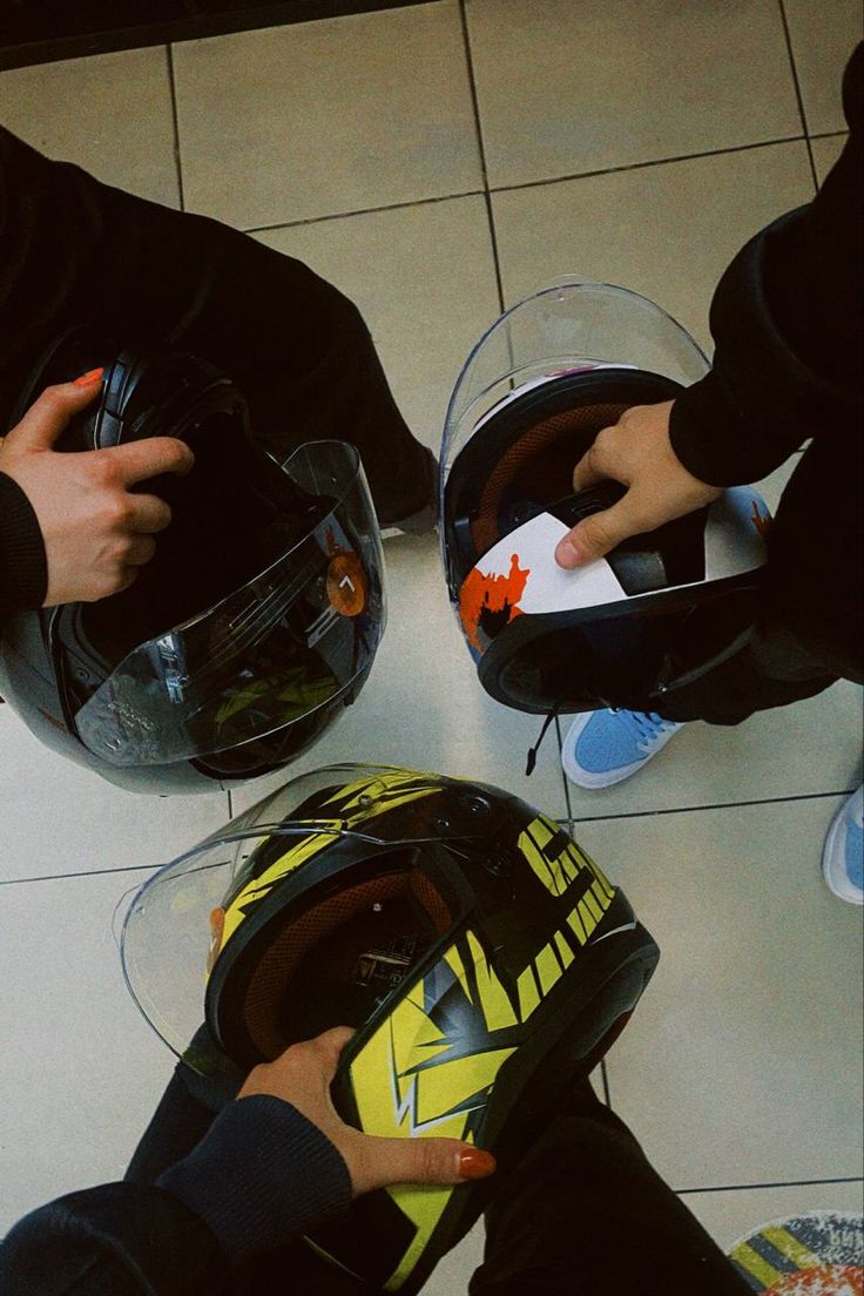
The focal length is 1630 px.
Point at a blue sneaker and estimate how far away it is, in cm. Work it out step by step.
Pixel: (612, 746)
Edge pixels: (562, 763), (679, 724)
Size in pixels = √((679 − 562)² + (763 − 724)²) = 123 px
Physical size ≈ 9.6 cm
Distance from the camera = focal length × physical size ÷ size in pixels = 1630 × 9.6 ÷ 123 = 127.2 cm
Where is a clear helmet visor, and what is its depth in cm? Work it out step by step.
Pixel: (251, 861)
Edge pixels: (127, 983), (410, 770)
Size in pixels = √((410 − 127)² + (983 − 770)²) = 354 px
Physical size ≈ 24.1 cm
Distance from the camera = focal length × physical size ÷ size in pixels = 1630 × 24.1 ÷ 354 = 111.0 cm
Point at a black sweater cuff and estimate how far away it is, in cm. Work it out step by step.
Pixel: (261, 1176)
Edge pixels: (160, 1185), (343, 1163)
Size in pixels = √((343 − 160)² + (1185 − 1163)²) = 184 px
Physical size ≈ 11.0 cm
Distance from the camera = focal length × physical size ÷ size in pixels = 1630 × 11.0 ÷ 184 = 97.4 cm
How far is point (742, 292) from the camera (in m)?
0.87
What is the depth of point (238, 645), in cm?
100.6
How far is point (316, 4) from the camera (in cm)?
141.9
